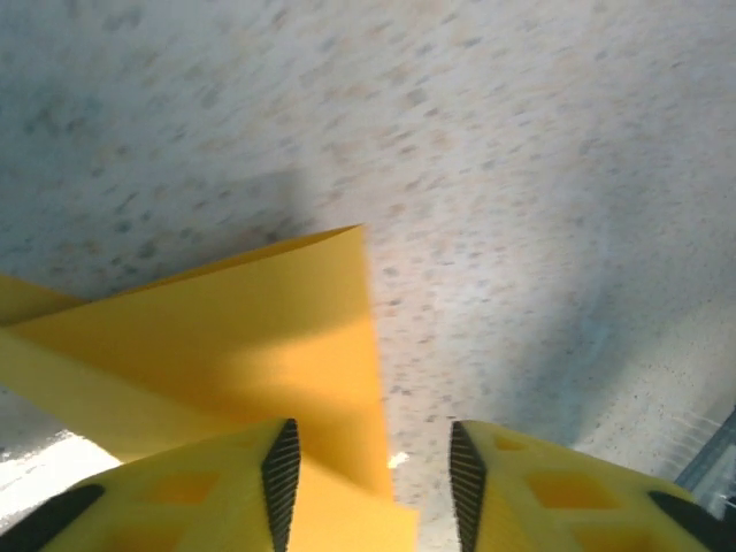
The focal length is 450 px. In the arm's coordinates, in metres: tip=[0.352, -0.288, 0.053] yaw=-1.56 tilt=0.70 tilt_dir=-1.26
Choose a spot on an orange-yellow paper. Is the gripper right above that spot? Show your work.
Orange-yellow paper: at (257, 336)
Going straight down, the gripper lands at: (289, 373)
Error right in the image ≈ -0.008 m
Error up in the image ≈ 0.013 m
Image right, in the arm's axes = (cos(yaw), sin(yaw)) = (cos(-1.56), sin(-1.56)) = (0.011, -1.000)
Image up, in the arm's axes = (-sin(yaw), cos(yaw)) = (1.000, 0.011)
Move = error right · image right + error up · image up = -0.008 · (0.011, -1.000) + 0.013 · (1.000, 0.011) = (0.013, 0.008) m
Goal = tip + move = (0.352, -0.288) + (0.013, 0.008) = (0.365, -0.280) m
Distance to move = √(0.013² + 0.008²) = 0.015 m
Lined up (within 0.02 m)? 0.015 < 0.02, so yes
